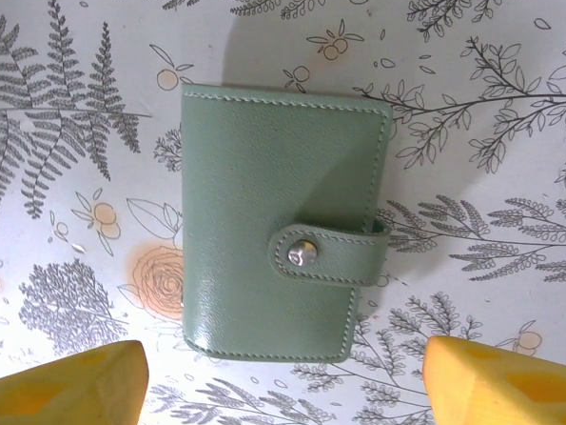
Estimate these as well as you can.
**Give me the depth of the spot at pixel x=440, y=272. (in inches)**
Looks like 6.1 in.

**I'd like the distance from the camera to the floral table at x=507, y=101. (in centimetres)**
I'd estimate 13.1 cm.

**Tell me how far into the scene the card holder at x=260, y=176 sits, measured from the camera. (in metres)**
Roughly 0.128 m from the viewpoint.

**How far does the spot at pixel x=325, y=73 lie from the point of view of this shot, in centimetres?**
It's roughly 13.6 cm from the lens.

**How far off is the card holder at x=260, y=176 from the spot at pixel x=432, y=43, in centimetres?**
The distance is about 7.5 cm.

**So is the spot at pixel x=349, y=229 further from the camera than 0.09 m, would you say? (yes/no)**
yes

